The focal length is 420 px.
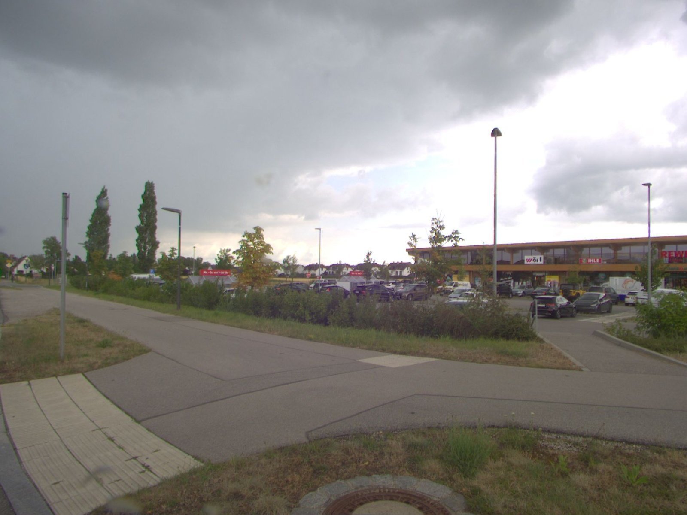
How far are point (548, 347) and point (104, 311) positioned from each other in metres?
15.9

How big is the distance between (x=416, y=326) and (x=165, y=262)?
2854cm

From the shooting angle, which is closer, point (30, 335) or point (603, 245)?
point (30, 335)

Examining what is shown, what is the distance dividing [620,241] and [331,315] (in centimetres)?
6053

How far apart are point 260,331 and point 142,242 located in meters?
71.4

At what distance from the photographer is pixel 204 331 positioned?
10950 mm

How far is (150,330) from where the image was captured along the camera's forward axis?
10.9 metres

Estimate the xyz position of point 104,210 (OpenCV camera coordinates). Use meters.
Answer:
(-38.71, -7.31, 70.74)

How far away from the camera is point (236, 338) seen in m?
9.61

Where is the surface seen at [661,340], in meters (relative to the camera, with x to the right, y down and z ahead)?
(7.93, 1.98, 10.08)

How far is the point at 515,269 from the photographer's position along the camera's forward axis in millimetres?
66968

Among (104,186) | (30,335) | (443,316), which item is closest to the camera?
(30,335)

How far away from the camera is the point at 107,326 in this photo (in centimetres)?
1158

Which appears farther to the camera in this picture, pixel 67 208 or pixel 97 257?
pixel 97 257

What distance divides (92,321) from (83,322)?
2.24 ft

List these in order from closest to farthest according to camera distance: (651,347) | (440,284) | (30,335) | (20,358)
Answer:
(20,358)
(651,347)
(30,335)
(440,284)

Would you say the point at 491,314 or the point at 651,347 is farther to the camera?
the point at 491,314

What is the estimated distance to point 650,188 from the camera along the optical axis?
2581 centimetres

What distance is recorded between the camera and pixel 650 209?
25.8 metres

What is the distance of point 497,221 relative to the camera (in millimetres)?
16754

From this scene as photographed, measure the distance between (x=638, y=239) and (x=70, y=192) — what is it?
70.0 m

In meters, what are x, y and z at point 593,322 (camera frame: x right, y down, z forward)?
(15.13, 3.80, 24.73)

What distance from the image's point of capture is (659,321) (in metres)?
11.4
